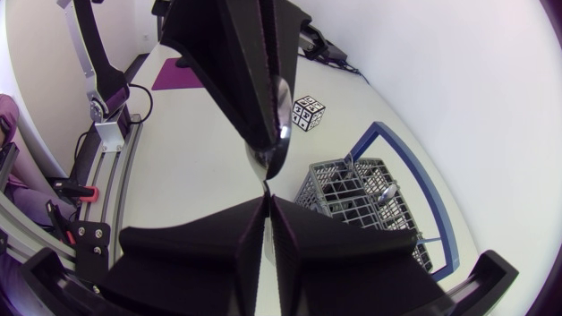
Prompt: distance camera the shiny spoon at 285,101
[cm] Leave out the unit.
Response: 7.1

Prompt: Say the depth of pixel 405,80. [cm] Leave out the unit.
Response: 66.0

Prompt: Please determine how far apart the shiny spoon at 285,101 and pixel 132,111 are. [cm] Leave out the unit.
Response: 55.5

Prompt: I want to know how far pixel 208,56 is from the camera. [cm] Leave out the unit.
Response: 7.8

